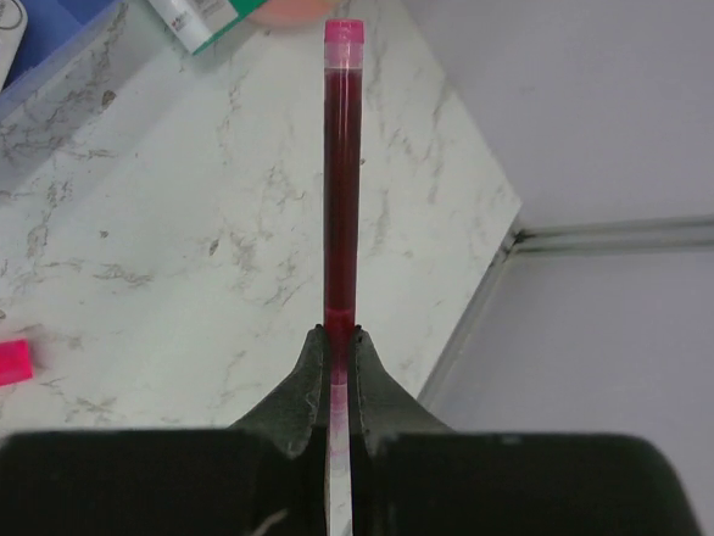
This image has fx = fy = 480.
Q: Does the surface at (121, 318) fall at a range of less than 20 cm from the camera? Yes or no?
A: No.
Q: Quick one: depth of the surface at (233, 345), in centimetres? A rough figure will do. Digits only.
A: 39
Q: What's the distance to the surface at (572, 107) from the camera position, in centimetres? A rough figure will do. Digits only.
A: 51
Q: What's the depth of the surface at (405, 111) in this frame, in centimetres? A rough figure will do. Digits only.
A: 52
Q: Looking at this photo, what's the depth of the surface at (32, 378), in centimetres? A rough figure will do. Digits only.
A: 29
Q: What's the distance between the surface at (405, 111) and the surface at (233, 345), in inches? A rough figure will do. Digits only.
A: 12
